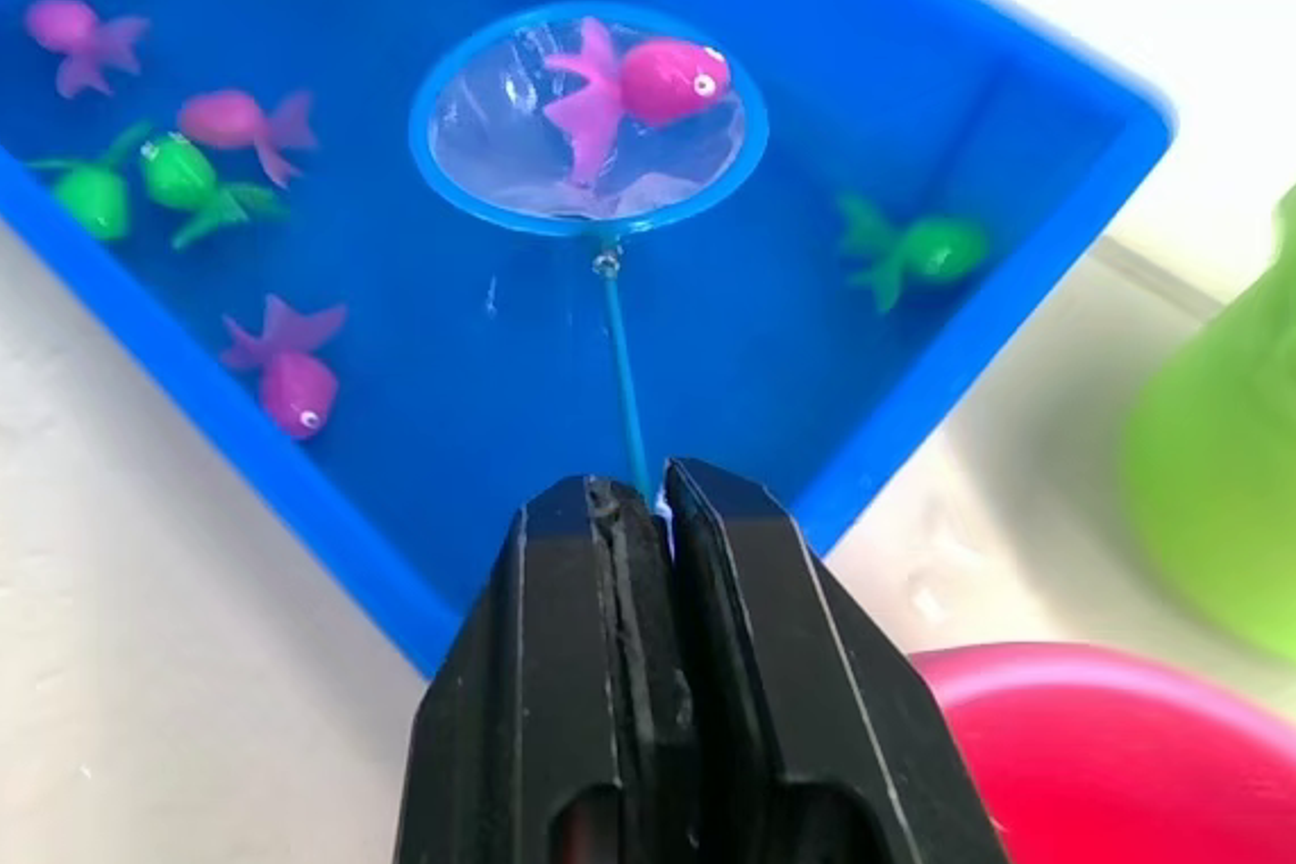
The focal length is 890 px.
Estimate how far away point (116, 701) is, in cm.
21.5
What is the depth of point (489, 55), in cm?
19.9
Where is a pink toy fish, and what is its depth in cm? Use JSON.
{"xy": [638, 78], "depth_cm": 19.6}
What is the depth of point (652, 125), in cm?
19.9
